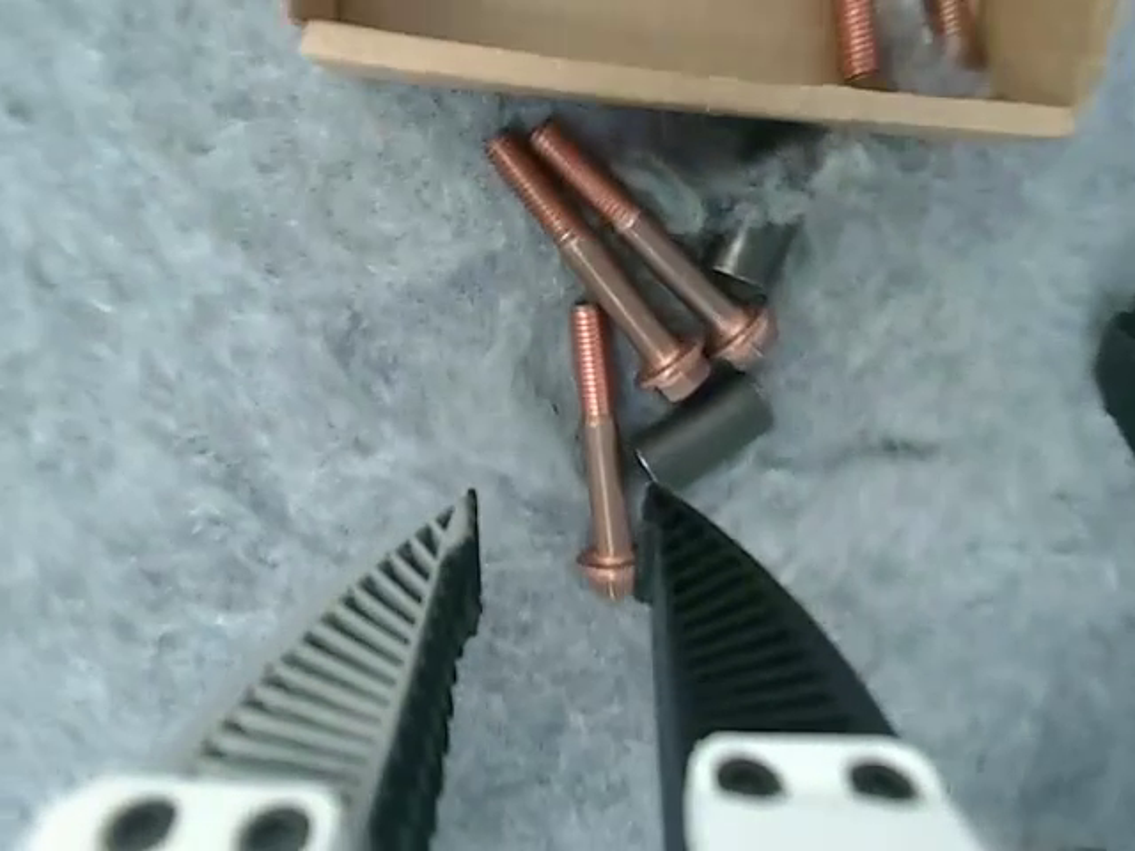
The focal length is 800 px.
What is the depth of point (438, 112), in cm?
18.1
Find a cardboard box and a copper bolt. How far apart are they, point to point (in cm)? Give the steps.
Cardboard box: at (731, 57), depth ≈ 18.4 cm
Copper bolt: at (742, 332), depth ≈ 18.6 cm
Offset in the image plane ≈ 6.3 cm
Depth offset = 18.6 - 18.4 = 0.2 cm
Distance = √(offset in the image plane² + depth offset²) = √(6.3² + 0.2²) = 6.3 cm
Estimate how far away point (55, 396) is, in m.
0.193
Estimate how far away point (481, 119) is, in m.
0.182
